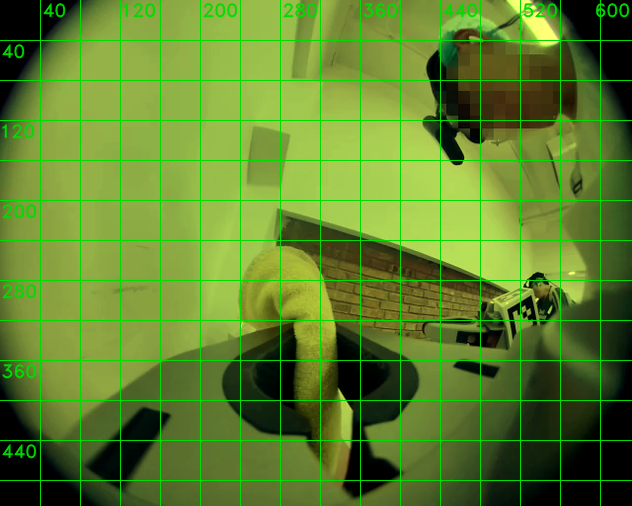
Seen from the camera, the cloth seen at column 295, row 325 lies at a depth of 8.9 cm.
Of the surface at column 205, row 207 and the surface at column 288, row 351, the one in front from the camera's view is the surface at column 288, row 351.
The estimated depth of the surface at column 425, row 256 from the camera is 76.0 cm.
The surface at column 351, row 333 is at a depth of 8.2 cm.
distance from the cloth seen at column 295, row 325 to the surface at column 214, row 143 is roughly 46.1 cm
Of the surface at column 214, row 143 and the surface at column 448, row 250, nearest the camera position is the surface at column 214, row 143.
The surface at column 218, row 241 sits 47.9 cm from the camera.
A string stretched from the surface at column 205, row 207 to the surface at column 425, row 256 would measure 104.9 cm.
